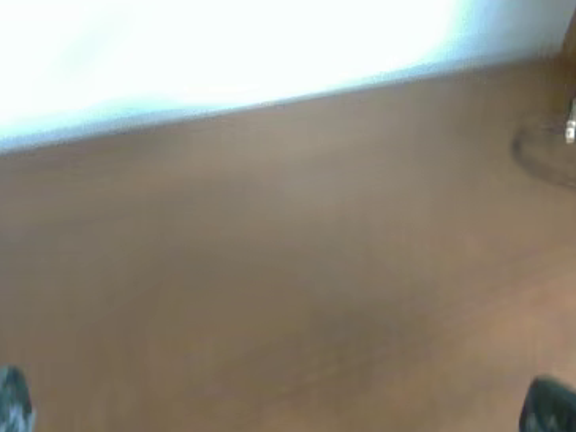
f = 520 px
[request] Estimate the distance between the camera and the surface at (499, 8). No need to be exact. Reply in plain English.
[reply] Approximately 84 centimeters.
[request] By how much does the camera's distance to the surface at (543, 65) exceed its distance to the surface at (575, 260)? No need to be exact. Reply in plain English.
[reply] 39 centimeters.
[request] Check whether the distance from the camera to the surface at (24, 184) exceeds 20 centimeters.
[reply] yep
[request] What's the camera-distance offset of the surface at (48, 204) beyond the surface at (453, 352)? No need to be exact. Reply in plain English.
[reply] Close to 10 centimeters.
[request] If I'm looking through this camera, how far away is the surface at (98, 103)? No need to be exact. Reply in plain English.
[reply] That's 59 centimeters.
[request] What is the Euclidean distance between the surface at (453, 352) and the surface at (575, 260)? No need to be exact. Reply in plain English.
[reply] That's roughly 18 centimeters.
